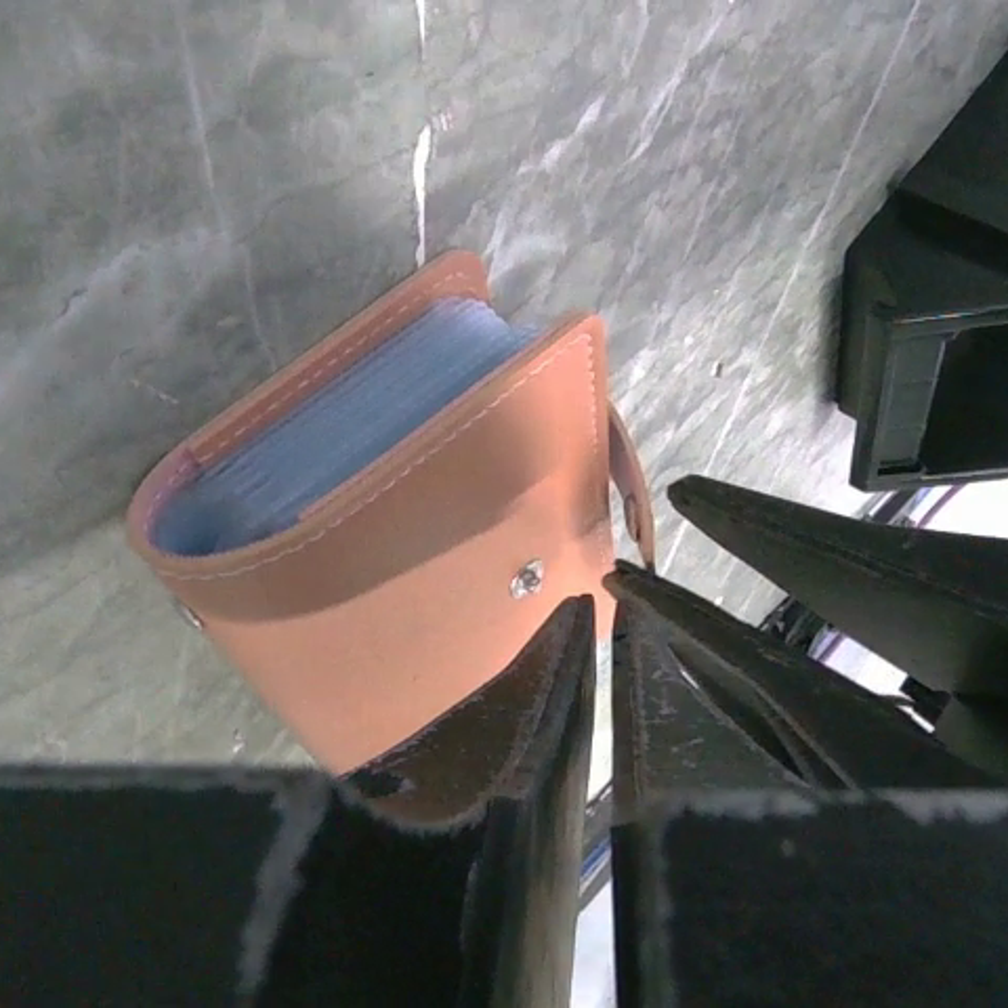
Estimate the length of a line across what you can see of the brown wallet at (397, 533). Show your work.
Physical size: about 7.4 cm
Edges: (229, 656), (606, 382)
Apparent size = sqrt((606 - 229)^2 + (656 - 382)^2) = 466 px
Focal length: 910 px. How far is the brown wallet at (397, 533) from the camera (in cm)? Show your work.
Depth = focal length * physical size / apparent size = 910 * 7.4 / 466 = 14.5 cm
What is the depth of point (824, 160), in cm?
26.1
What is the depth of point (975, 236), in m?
0.300
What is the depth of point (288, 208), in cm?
12.6
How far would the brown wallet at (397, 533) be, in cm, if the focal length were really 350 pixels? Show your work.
Depth = focal length * physical size / apparent size = 350 * 7.4 / 466 = 5.6 cm
